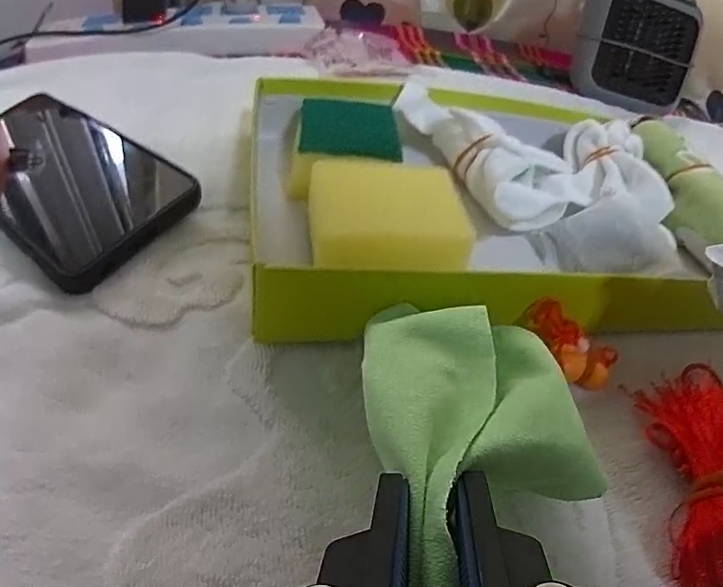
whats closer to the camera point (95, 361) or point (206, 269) point (95, 361)
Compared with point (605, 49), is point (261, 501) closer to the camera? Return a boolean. true
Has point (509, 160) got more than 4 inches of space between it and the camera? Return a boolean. true
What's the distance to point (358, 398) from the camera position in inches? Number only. 7.1
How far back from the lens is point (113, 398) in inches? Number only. 6.6
